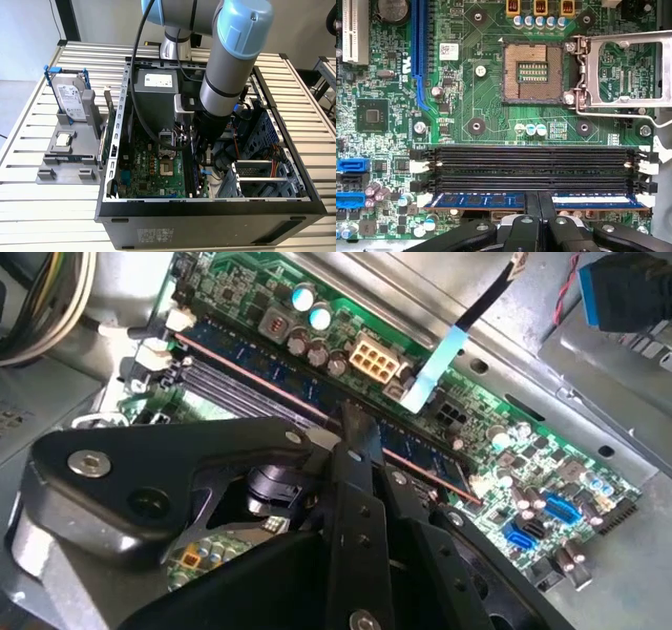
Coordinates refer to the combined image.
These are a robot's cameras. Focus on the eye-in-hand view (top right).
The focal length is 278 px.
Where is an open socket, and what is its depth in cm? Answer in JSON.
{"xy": [531, 71], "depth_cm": 19.1}
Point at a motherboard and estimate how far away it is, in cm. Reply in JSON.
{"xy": [476, 105], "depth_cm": 19.2}
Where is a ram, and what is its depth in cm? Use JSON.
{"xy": [476, 201], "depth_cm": 17.8}
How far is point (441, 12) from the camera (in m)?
0.190
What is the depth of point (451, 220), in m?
0.194
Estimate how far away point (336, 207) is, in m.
0.191
